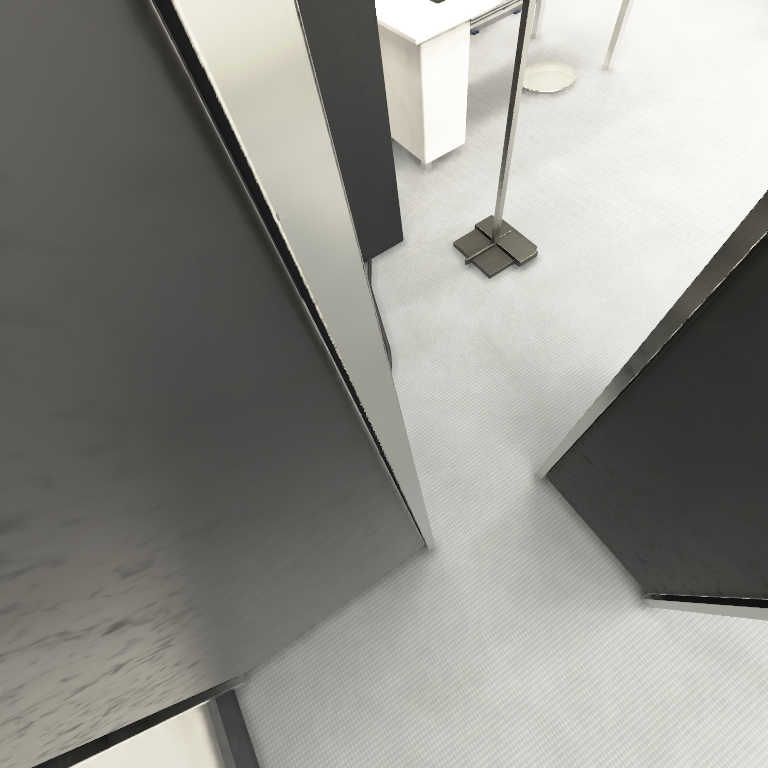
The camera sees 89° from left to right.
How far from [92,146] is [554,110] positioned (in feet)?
10.990

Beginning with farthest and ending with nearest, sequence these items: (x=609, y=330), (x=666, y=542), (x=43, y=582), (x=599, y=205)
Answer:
(x=599, y=205)
(x=609, y=330)
(x=666, y=542)
(x=43, y=582)

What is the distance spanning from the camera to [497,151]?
253.6 cm

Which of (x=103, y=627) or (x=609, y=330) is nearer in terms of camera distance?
(x=103, y=627)

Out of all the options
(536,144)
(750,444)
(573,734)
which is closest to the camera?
(750,444)

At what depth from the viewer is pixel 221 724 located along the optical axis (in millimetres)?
1239

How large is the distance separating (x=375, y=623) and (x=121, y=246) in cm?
158.0

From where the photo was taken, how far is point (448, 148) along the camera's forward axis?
8.168 ft

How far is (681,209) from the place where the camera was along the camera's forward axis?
6.894 ft

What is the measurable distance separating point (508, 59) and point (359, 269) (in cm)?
389.5

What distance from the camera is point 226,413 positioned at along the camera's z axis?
24.7cm

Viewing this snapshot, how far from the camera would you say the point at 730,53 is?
2665mm

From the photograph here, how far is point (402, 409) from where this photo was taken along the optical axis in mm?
1793

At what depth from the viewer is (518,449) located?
1.635m

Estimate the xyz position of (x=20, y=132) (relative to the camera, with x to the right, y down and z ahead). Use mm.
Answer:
(-100, -69, 107)

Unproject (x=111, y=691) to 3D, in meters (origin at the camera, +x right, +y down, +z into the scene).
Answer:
(-0.416, 0.469, 0.591)

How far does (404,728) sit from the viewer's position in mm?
1272

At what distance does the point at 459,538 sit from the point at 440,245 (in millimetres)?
1573

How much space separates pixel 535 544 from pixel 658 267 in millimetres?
1524

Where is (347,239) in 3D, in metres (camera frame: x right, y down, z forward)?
(-0.015, -0.061, 0.164)

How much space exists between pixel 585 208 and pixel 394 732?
258.6 cm

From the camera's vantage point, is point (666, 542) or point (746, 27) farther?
point (746, 27)

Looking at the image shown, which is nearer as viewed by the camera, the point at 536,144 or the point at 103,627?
the point at 103,627
